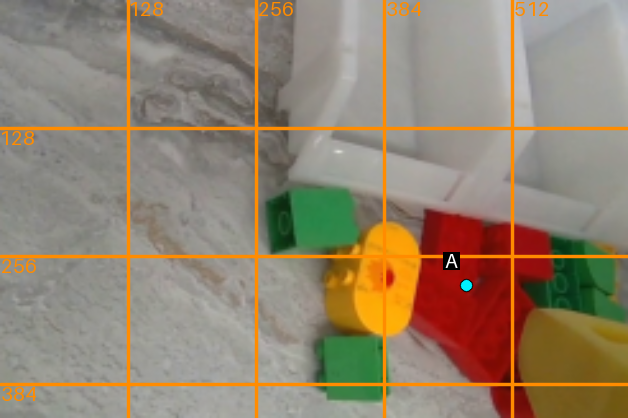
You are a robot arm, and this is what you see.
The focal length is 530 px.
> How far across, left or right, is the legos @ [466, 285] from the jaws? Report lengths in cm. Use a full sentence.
To be in line with the legos @ [466, 285], the fingertips should slide 13.4 cm to the right.
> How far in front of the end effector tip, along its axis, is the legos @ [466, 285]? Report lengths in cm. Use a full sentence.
Along the gripper's pointing direction, the legos @ [466, 285] lies ahead of the fingertips by 19.0 cm.
